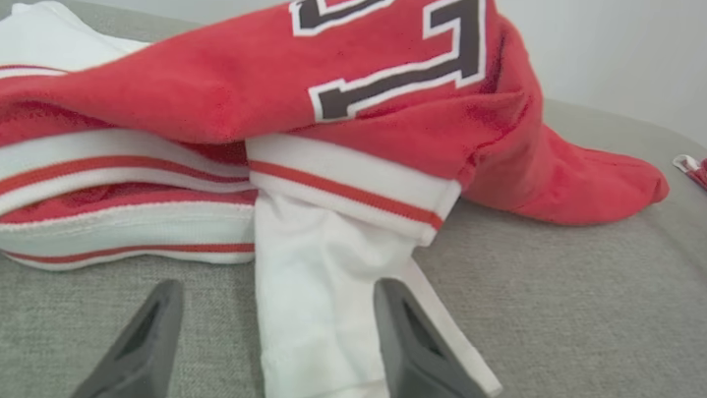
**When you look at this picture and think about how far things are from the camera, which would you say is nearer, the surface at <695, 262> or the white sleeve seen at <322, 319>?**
The white sleeve seen at <322, 319>

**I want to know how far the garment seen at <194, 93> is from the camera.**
131 mm

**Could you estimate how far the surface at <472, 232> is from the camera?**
243 mm

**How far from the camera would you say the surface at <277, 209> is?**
149 mm

